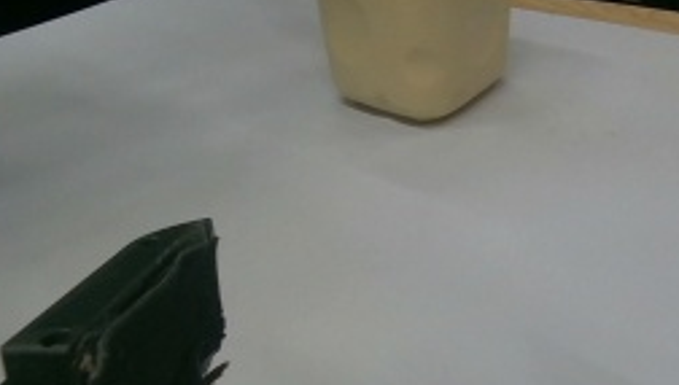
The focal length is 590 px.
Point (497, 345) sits 0.186 m from the camera.
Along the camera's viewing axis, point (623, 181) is 0.245 m out.
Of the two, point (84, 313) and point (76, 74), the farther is point (76, 74).
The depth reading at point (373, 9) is 0.284 m.
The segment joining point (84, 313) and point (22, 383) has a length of 0.009 m.
